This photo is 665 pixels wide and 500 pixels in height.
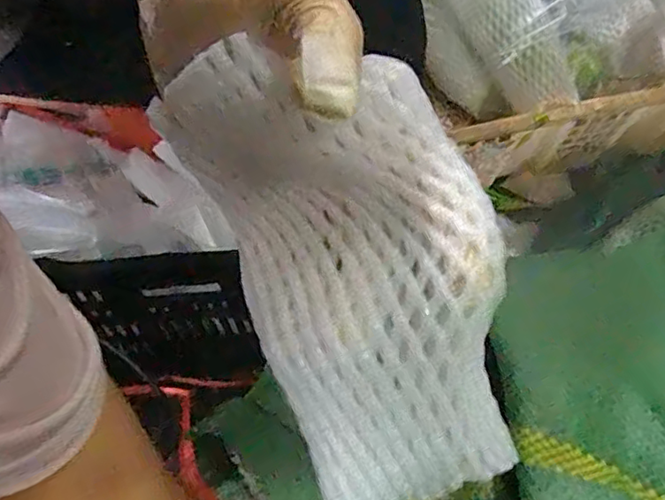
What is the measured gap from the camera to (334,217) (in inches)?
8.25

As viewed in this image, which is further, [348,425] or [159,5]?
[159,5]

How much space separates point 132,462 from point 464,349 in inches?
8.28

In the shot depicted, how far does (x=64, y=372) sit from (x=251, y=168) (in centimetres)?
12.9

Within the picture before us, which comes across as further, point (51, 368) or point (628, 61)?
point (628, 61)

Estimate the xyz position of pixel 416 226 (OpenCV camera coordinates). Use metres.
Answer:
(0.028, -0.008, 0.189)

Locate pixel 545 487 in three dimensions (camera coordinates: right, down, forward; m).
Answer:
(0.086, 0.096, 0.222)

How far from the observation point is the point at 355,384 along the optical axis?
17.9 cm

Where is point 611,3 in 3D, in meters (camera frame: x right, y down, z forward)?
(0.277, -0.244, 0.557)

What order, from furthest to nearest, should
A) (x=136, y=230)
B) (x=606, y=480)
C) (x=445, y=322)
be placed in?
(x=136, y=230), (x=606, y=480), (x=445, y=322)

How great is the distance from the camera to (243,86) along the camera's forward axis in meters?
0.18

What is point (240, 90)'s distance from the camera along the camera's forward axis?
0.18 meters

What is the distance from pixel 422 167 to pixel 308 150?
38 millimetres

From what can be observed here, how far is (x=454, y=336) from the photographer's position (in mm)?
174

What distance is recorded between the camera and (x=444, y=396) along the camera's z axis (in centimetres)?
17.7

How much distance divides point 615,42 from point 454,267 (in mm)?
505

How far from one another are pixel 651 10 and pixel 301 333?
55.5cm

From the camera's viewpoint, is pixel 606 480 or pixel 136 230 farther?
pixel 136 230

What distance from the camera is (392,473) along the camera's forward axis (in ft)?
0.58

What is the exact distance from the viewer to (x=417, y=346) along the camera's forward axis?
174 millimetres

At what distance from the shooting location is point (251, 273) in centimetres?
22.2

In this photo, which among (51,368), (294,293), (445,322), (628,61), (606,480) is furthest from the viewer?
(628,61)

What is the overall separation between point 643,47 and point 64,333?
57.7cm
